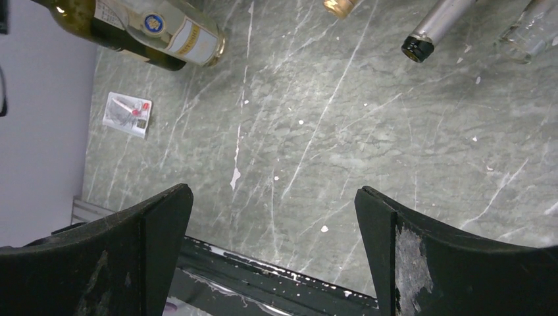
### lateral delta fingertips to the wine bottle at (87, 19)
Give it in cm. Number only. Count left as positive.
28.3

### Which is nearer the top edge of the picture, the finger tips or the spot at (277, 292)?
The finger tips

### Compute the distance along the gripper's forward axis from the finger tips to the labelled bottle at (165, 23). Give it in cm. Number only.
32.6

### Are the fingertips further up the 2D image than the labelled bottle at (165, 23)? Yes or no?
No

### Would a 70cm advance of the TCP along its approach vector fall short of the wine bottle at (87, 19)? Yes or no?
No

